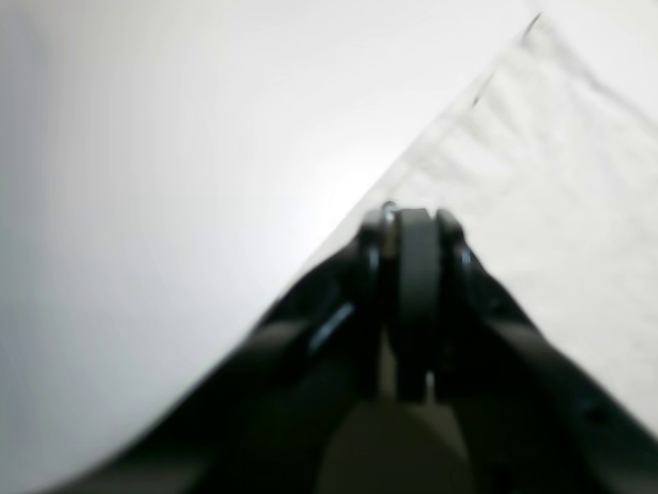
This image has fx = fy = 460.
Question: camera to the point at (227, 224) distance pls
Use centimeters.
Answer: 27 centimeters.

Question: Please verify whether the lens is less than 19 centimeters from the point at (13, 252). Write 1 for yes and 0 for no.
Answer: 0

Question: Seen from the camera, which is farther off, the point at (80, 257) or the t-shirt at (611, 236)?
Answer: The t-shirt at (611, 236).

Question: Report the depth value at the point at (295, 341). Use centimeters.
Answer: 8 centimeters.

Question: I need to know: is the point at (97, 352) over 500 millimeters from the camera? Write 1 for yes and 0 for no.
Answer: 0

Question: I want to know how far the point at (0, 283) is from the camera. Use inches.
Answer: 9 inches.

